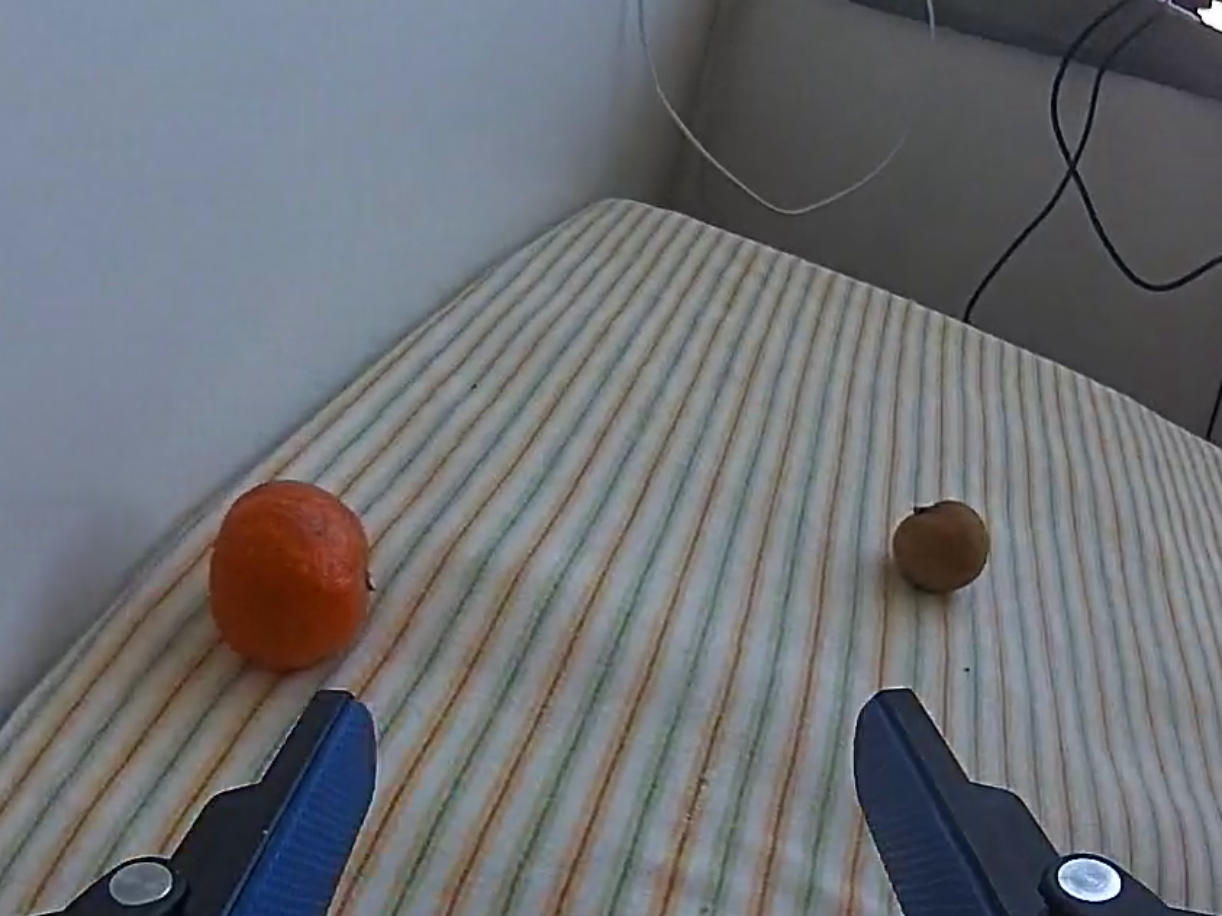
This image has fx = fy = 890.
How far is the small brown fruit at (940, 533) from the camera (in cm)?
24.1
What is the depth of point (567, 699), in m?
0.19
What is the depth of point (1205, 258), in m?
0.48
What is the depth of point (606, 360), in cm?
29.5
